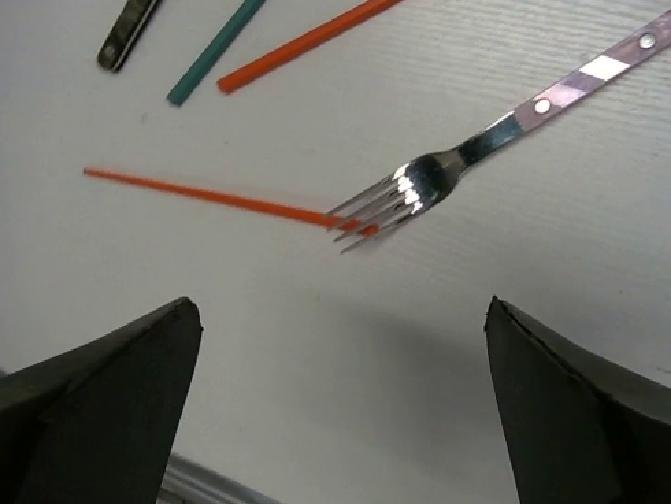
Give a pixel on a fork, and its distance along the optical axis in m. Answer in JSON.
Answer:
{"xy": [474, 148], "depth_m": 0.243}

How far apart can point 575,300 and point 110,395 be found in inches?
8.20

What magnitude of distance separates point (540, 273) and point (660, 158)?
0.071m

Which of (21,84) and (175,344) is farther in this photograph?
(21,84)

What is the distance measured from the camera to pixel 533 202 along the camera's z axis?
242mm

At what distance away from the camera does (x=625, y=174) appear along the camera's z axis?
0.226 metres

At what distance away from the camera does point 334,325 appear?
290 millimetres

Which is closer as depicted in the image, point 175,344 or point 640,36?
point 175,344

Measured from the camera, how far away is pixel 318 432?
1.006 feet

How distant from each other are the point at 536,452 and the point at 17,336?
383 millimetres

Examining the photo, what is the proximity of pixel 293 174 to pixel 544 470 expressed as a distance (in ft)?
0.688

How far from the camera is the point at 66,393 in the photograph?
0.086 meters

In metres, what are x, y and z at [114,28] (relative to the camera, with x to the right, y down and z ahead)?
(-0.121, -0.123, 0.300)

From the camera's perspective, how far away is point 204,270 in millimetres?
315

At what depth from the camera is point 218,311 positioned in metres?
0.317

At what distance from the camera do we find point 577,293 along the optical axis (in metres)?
0.241

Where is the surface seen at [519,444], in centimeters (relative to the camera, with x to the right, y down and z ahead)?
(4.1, 4.3, 11.8)

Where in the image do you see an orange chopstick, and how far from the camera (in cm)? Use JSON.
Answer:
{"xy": [214, 195], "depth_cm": 30.2}
